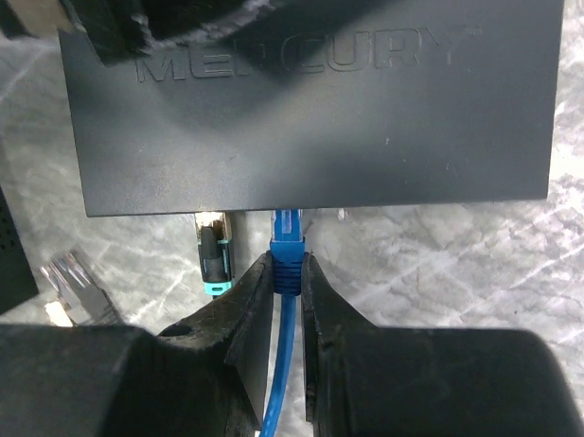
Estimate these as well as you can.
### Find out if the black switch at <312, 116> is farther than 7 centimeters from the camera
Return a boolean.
True

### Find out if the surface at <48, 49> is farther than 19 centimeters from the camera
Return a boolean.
False

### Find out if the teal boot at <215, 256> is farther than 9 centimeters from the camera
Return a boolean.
True

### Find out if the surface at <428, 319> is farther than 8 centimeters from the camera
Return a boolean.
True

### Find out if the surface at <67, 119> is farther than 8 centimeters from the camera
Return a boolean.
True

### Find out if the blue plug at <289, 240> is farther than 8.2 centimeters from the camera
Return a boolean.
True

